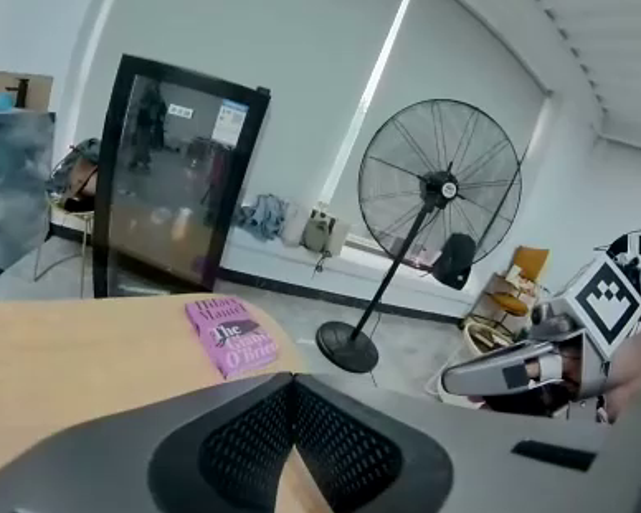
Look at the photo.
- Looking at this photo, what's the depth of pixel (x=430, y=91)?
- around 157 cm
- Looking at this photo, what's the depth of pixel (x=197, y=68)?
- around 117 cm
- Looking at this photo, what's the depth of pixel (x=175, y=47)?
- around 106 cm
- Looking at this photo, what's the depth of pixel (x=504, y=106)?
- around 175 cm
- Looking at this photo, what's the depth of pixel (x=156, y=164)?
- around 54 cm
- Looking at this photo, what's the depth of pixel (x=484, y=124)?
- around 94 cm
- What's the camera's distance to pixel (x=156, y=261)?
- around 68 cm
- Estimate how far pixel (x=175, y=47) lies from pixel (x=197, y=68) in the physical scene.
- around 20 cm
